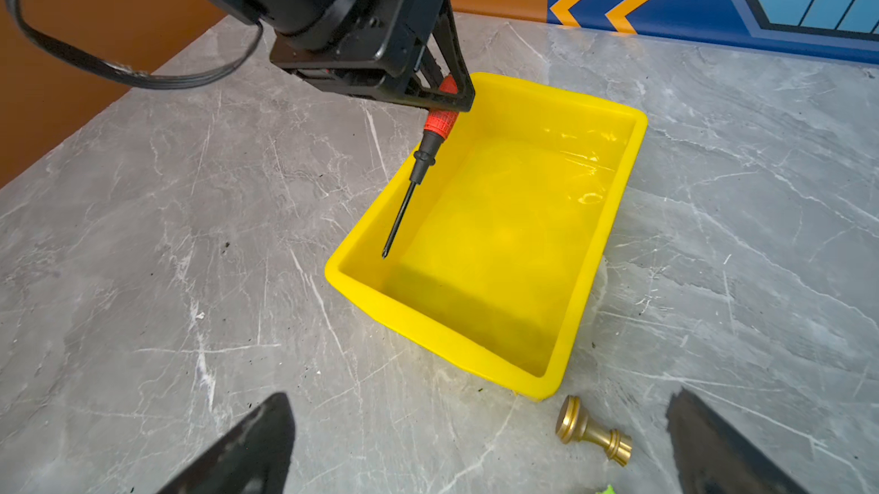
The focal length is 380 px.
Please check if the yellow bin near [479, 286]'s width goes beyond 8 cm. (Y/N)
Y
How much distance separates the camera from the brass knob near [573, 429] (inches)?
That's 9.4 in.
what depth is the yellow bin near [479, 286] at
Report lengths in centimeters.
Close to 33.0 cm.
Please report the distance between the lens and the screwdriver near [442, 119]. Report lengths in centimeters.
Estimated at 24.3 cm.
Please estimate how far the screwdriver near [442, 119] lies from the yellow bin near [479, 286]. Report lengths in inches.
About 5.9 in.
